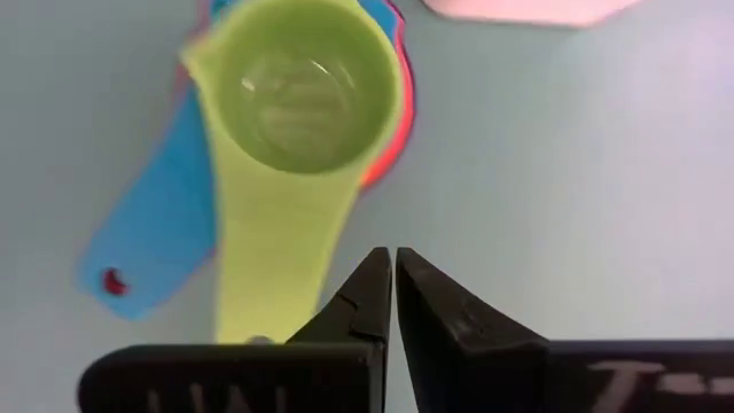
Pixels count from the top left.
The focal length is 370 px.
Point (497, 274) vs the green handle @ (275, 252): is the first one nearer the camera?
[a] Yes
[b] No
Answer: b
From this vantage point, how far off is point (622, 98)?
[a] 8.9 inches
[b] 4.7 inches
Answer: a
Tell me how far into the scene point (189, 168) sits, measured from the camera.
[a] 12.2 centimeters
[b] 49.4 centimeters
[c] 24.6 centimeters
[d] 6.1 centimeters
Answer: a
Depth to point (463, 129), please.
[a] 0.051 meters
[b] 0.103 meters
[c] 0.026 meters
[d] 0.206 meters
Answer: d
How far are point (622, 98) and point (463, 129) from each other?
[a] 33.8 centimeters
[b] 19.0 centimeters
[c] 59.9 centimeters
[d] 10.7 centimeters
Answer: d
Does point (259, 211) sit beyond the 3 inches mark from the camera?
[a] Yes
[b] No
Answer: a
